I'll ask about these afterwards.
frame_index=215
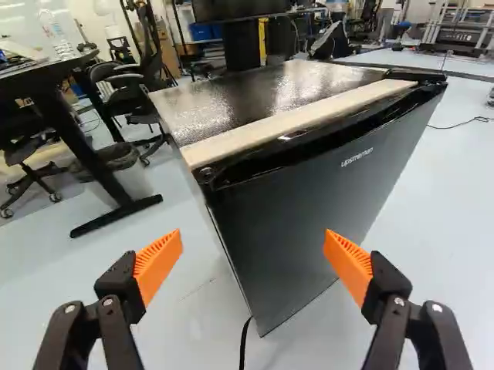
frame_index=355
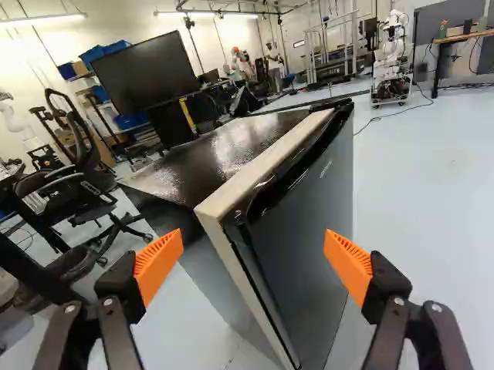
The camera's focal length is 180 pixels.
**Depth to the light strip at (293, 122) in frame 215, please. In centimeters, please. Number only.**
25.2

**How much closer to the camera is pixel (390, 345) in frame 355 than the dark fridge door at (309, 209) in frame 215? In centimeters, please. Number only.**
22.5

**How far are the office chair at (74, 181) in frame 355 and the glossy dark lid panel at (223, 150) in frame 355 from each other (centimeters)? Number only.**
133.4

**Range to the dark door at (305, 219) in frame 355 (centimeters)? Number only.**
31.5

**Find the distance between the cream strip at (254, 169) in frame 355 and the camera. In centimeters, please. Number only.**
28.9

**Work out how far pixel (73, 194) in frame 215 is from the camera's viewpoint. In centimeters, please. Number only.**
144.5

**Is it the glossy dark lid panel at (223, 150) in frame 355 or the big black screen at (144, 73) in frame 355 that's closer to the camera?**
glossy dark lid panel

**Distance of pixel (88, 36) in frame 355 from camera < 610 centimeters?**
Yes

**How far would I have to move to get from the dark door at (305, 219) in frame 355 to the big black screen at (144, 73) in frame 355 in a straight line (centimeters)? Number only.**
362.1

